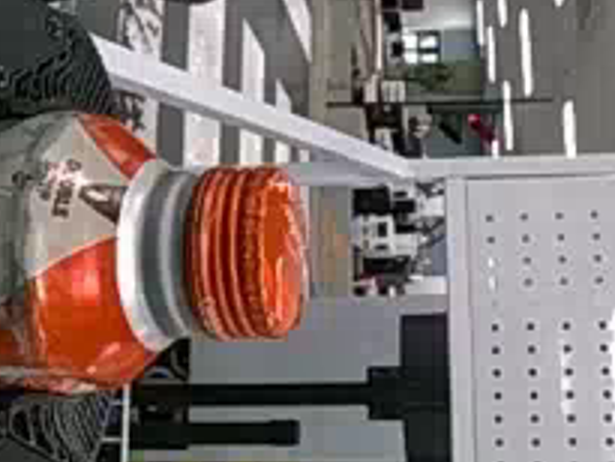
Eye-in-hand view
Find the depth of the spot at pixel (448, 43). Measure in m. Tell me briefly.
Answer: Seen from the camera, the spot at pixel (448, 43) lies at a depth of 9.08 m.
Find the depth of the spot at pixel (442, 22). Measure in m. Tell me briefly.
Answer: Seen from the camera, the spot at pixel (442, 22) lies at a depth of 9.16 m.
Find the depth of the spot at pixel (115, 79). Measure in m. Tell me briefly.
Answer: Seen from the camera, the spot at pixel (115, 79) lies at a depth of 0.32 m.
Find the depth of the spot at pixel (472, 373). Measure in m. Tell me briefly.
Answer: Seen from the camera, the spot at pixel (472, 373) lies at a depth of 0.45 m.
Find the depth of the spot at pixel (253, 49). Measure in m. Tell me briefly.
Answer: Seen from the camera, the spot at pixel (253, 49) lies at a depth of 4.66 m.
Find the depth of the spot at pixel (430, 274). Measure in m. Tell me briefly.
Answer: Seen from the camera, the spot at pixel (430, 274) lies at a depth of 7.85 m.
